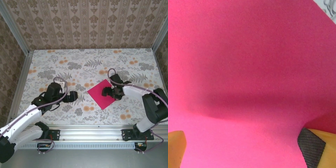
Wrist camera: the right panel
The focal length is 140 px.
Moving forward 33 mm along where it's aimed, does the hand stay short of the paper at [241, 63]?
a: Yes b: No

b: No

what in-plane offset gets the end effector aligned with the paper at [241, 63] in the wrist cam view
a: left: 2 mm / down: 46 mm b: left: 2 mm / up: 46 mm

b: left: 2 mm / up: 46 mm

